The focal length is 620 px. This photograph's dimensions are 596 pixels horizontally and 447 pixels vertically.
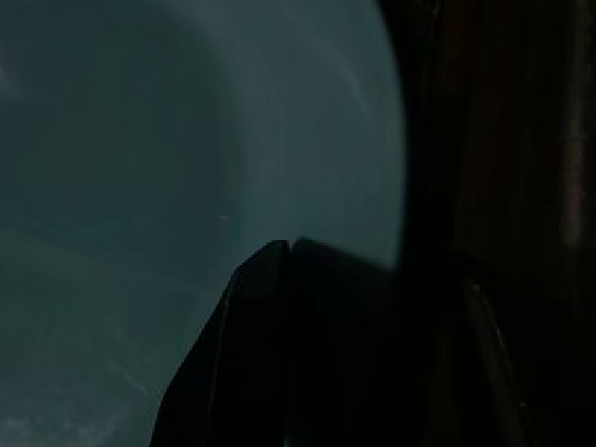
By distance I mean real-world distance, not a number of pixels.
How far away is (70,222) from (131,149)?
0.79 inches

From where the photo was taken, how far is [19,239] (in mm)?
136

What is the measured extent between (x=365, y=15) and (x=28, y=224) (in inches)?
3.37

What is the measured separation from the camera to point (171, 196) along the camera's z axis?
0.126 meters

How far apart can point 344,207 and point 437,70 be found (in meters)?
0.046

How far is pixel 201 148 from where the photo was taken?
12.7 centimetres

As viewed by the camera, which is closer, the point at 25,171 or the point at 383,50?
the point at 383,50

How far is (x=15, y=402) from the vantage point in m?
0.127

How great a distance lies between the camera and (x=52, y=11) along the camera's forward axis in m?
0.152

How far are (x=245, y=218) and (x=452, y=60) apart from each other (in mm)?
56

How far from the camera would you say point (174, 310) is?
120 mm

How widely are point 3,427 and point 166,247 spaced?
0.158ft

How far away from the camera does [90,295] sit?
5.00 inches

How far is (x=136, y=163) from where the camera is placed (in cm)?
13.1

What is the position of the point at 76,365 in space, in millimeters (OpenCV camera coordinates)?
(-43, 28, 124)

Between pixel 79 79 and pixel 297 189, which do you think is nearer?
pixel 297 189

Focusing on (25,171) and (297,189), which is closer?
(297,189)

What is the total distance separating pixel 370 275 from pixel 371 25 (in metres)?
0.041

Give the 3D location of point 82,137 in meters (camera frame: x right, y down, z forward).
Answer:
(-0.048, -0.019, 0.137)

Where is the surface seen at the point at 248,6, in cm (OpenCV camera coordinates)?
(-1.0, -4.4, 12.4)

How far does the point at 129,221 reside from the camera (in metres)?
0.128
